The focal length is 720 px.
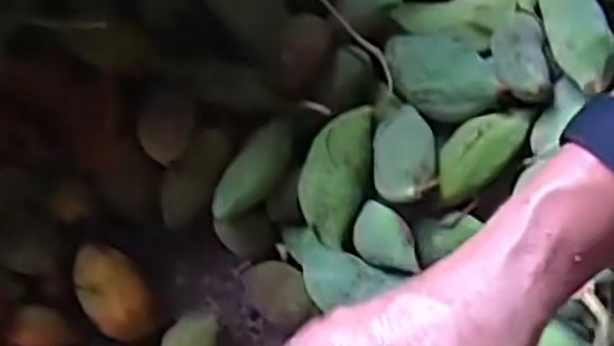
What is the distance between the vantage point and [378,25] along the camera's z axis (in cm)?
43.7

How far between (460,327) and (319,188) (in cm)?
16.9

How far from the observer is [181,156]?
41.6 centimetres

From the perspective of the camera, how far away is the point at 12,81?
0.398 meters

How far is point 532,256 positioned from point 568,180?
0.030 metres

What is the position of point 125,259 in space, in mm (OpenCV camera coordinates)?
(-107, 50, 415)

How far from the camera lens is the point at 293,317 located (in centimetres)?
41.5

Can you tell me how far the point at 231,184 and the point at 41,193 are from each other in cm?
11.4

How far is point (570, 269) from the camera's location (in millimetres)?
260

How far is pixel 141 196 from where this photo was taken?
41.8 centimetres

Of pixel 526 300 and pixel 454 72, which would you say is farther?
pixel 454 72

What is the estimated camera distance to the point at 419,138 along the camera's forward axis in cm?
39.9

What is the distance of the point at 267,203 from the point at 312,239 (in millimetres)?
42

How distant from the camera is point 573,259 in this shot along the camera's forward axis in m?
0.259

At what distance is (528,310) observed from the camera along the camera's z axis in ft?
0.828

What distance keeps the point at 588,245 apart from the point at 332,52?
0.211 meters

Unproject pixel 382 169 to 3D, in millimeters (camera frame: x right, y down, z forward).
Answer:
(41, -2, 402)

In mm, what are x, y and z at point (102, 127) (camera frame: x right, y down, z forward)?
(-123, -27, 423)

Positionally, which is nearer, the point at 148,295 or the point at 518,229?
the point at 518,229

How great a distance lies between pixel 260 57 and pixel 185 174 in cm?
8.4
